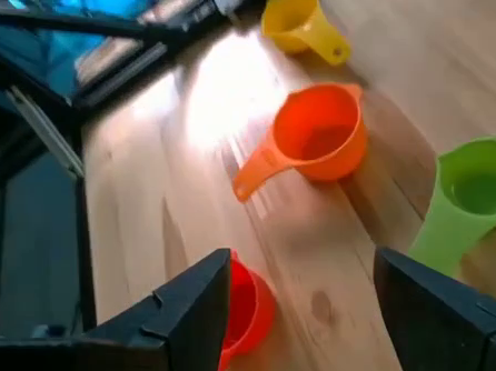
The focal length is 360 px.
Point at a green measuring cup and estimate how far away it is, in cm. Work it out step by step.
Location: (486, 171)
Endpoints: (437, 166), (494, 226)
Apparent size = sqrt((494 - 437)**2 + (226 - 166)**2) = 83 px
Physical size ~ 6.0 cm
Depth = focal length * physical size / apparent size = 360 * 6.0 / 83 = 26.0 cm
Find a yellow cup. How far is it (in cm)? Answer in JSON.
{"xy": [299, 37], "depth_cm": 39.8}
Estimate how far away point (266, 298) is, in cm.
32.1
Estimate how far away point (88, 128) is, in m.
0.585
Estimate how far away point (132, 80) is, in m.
0.566
